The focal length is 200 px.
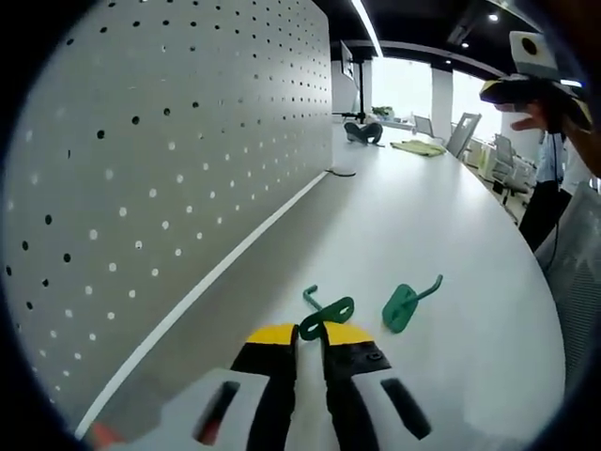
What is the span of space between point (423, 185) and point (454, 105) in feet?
18.959

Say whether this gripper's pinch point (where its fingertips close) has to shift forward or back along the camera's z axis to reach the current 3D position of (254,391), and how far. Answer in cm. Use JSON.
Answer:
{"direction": "back", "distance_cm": 7.6}

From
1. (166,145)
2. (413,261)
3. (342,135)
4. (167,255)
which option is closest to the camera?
(166,145)

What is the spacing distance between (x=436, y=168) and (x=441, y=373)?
0.557 meters

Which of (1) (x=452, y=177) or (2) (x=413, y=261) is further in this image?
(1) (x=452, y=177)

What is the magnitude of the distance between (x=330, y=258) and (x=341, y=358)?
5.11 inches

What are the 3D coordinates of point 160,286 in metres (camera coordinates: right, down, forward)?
(-0.112, 0.043, 0.119)

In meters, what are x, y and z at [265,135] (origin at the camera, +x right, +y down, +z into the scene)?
(-0.045, -0.104, 0.199)

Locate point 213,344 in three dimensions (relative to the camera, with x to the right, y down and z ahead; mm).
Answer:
(-69, 85, 119)

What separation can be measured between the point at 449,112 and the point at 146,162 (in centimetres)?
611.2

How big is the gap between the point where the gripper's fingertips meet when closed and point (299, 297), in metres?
0.035

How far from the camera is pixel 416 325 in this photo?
125mm

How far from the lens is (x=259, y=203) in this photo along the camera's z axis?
22.2 cm

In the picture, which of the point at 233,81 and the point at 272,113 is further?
the point at 272,113

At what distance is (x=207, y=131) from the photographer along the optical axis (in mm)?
130

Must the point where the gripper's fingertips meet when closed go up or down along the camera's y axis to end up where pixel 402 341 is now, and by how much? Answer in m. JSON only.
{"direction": "down", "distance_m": 0.031}

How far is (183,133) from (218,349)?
0.159 metres

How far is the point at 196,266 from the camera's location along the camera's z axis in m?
0.153

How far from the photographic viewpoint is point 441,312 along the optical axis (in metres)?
0.129

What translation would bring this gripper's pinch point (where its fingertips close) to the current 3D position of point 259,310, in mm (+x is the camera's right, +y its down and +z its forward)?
(-34, 14, 24)

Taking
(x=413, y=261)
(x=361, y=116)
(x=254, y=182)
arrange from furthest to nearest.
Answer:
(x=361, y=116) → (x=254, y=182) → (x=413, y=261)

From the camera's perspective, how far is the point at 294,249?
8.28 inches

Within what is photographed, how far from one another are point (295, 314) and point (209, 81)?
199mm

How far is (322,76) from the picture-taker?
0.281 metres

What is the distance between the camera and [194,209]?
14.1 centimetres

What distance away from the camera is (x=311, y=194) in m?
0.324

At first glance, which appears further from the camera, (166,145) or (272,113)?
(272,113)
